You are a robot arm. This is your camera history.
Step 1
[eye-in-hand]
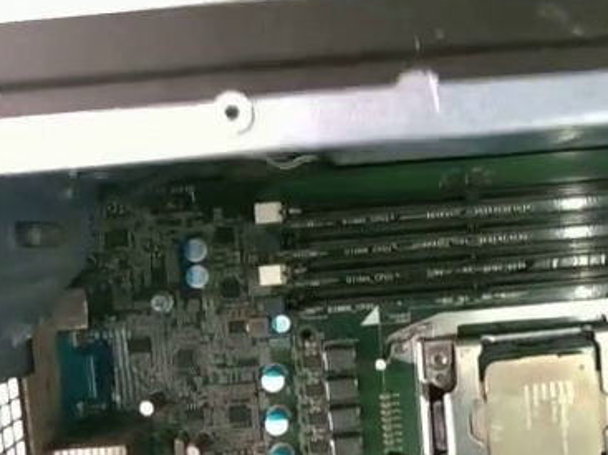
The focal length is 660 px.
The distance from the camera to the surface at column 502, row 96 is 8.0 centimetres.
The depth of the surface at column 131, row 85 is 8.2 centimetres.
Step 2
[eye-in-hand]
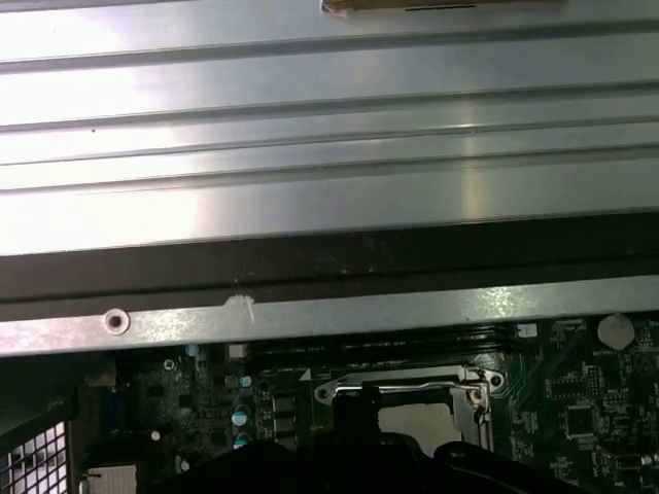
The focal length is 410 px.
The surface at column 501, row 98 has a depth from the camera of 25.1 centimetres.
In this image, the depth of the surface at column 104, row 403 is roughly 21.1 centimetres.
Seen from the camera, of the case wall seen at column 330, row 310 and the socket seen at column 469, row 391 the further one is the socket.
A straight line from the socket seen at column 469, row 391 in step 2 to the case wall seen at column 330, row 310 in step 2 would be 17.4 centimetres long.
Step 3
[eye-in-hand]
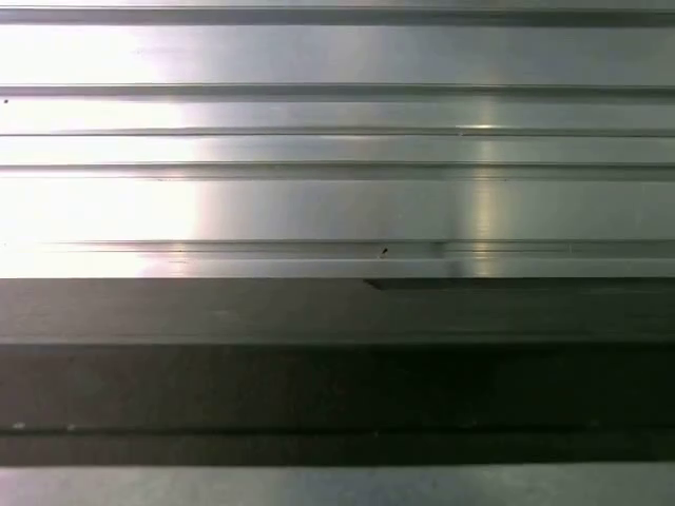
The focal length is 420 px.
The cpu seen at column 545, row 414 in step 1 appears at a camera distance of 22.1 centimetres.
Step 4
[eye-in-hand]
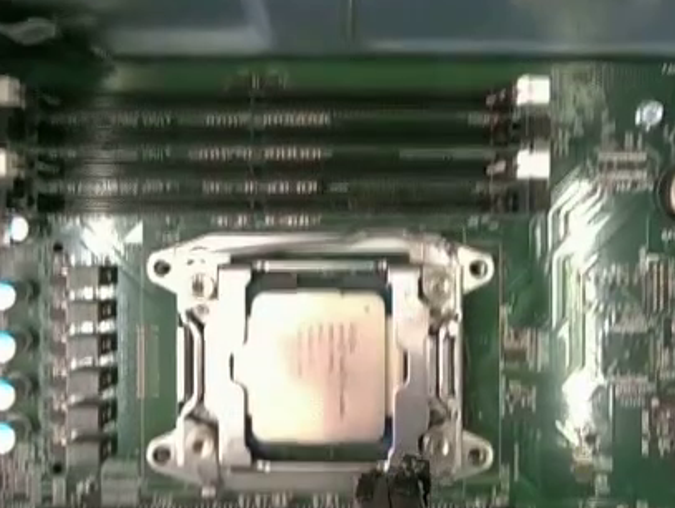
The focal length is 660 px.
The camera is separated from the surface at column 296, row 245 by 19.6 centimetres.
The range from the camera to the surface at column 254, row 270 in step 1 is 23.3 centimetres.
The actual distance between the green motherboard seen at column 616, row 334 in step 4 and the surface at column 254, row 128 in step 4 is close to 12.6 centimetres.
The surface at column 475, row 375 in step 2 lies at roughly 22.2 centimetres from the camera.
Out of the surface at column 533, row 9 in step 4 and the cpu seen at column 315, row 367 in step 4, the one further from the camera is the cpu seen at column 315, row 367 in step 4.
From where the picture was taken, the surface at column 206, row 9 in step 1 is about 8.0 centimetres away.
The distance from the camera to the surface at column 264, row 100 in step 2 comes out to 24.6 centimetres.
